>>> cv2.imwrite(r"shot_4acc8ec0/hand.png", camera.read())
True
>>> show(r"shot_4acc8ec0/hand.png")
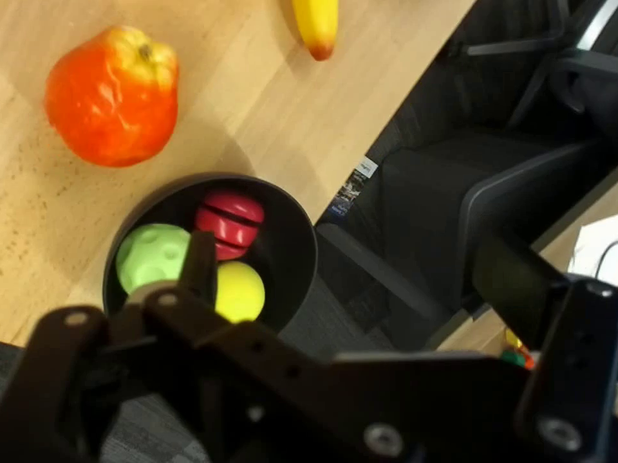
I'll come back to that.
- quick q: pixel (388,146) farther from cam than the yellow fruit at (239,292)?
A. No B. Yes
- B.
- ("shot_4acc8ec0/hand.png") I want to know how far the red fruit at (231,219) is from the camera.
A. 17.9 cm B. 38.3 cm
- B.
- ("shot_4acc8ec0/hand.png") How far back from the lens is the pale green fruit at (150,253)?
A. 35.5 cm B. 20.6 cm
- A.
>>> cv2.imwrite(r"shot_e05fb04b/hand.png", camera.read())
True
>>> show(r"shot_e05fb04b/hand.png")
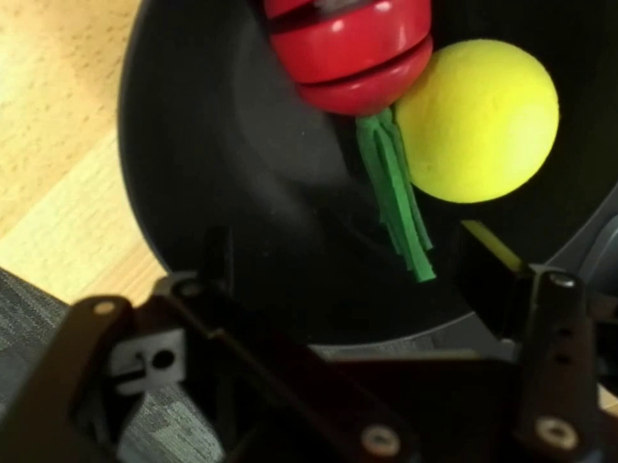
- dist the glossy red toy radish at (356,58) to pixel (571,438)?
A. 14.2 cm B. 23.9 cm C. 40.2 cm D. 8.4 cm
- A.
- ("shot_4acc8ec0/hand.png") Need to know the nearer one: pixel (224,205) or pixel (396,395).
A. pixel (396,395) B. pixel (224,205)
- A.
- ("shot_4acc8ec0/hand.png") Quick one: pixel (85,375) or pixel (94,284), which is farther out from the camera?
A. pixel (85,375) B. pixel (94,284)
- B.
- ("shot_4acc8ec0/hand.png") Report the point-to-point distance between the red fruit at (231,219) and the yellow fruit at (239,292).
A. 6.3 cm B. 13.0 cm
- A.
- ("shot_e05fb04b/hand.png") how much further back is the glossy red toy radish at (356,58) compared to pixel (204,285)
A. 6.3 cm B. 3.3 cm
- A.
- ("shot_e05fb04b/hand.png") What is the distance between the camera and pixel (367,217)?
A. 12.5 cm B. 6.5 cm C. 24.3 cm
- C.
